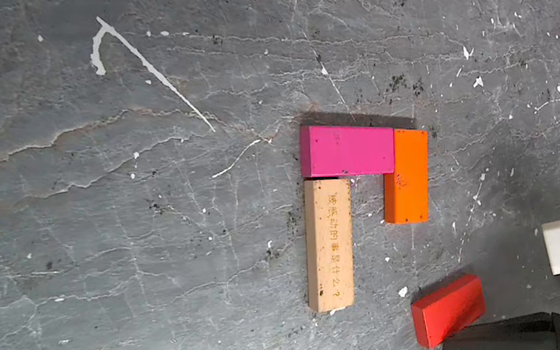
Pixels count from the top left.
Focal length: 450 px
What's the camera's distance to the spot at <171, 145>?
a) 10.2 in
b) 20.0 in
a) 10.2 in
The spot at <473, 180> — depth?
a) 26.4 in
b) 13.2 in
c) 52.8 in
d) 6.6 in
b) 13.2 in
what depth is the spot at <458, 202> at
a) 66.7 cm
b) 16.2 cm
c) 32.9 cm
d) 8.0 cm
c) 32.9 cm
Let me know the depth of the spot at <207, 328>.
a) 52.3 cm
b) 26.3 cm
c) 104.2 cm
b) 26.3 cm
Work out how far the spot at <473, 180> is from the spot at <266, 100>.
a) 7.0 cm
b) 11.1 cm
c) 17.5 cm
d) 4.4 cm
c) 17.5 cm
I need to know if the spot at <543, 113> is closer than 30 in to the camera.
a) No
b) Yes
b) Yes
